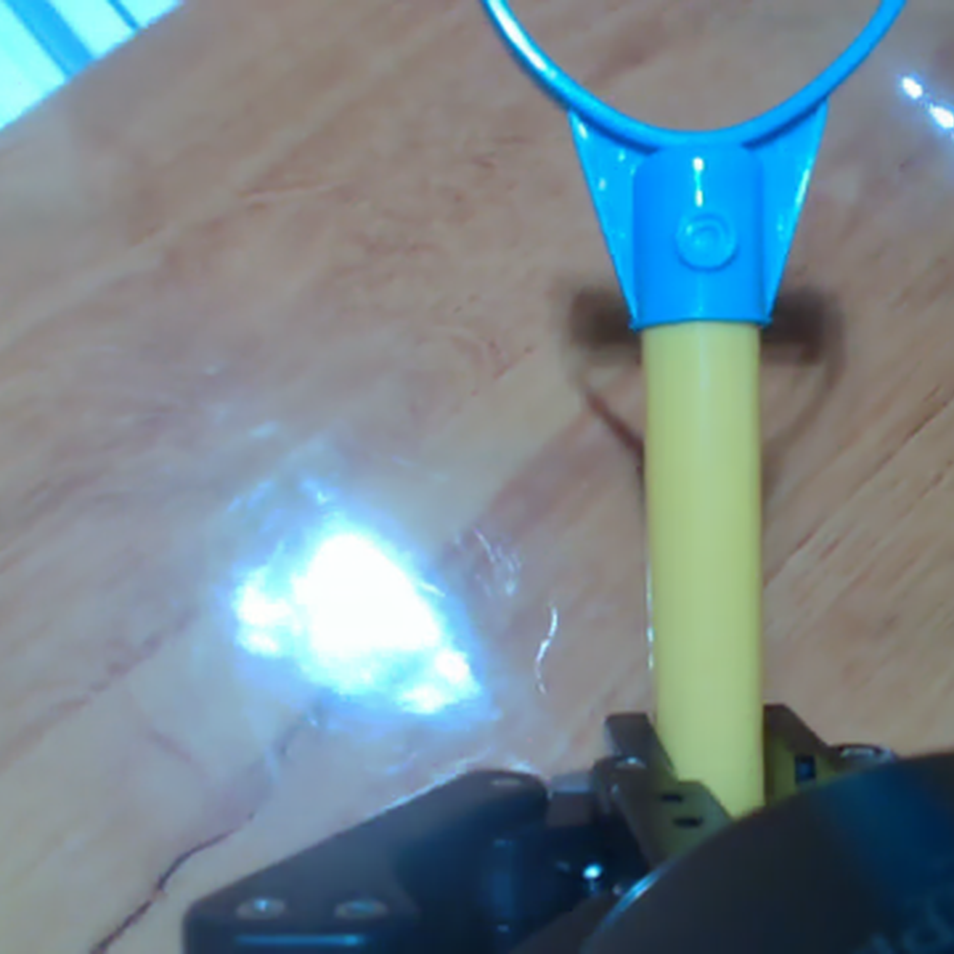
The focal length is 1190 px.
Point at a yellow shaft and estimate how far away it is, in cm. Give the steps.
Pixel: (703, 353)
Edge pixels: (649, 570), (758, 569)
Size in pixels = √((758 - 649)² + (570 - 569)²) = 109 px
Physical size ≈ 1.5 cm
Distance = focal length × physical size / size in pixels = 1190 × 1.5 / 109 = 16.4 cm
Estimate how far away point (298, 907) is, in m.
0.109
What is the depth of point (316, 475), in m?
0.366
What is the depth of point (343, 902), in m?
0.110
